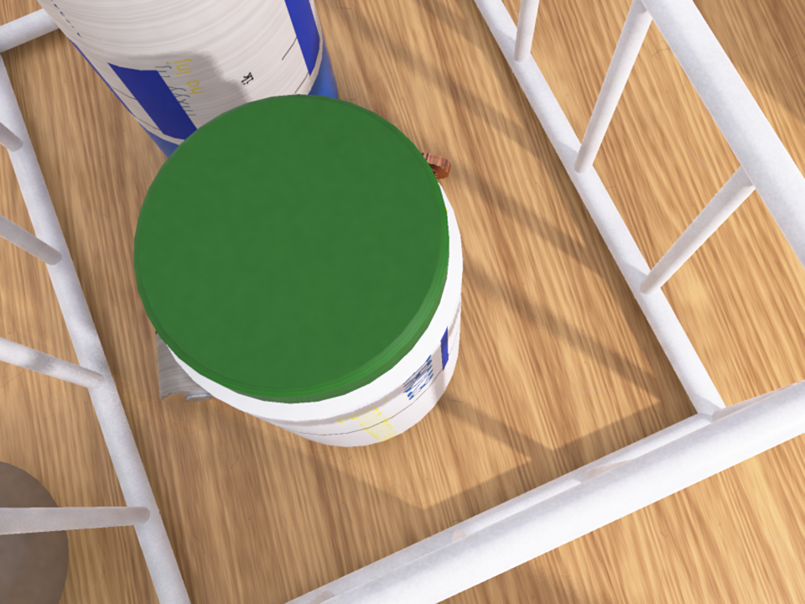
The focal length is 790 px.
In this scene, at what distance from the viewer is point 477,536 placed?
160 mm

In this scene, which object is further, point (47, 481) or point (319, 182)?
point (47, 481)

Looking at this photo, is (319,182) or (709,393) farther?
(709,393)

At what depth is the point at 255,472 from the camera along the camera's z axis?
28.6 cm

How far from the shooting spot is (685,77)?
0.314 meters

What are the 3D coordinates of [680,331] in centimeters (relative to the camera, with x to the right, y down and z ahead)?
(9.8, 1.0, 27.9)

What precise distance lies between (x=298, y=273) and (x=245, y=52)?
0.087 metres

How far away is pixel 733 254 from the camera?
29.5cm

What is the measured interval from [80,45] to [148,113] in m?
0.035

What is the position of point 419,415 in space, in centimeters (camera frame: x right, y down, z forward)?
(0.6, 3.9, 26.9)

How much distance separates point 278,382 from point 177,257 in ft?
0.124

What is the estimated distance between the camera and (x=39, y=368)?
246 mm

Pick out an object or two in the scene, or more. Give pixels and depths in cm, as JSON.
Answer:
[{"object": "jar", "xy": [305, 268], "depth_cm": 17.9}]

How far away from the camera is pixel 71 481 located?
29.0cm

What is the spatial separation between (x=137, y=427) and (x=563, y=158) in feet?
0.616

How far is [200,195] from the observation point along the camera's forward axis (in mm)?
185

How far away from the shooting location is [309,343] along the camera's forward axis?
0.572 ft

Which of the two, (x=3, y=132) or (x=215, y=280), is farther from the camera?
(x=3, y=132)
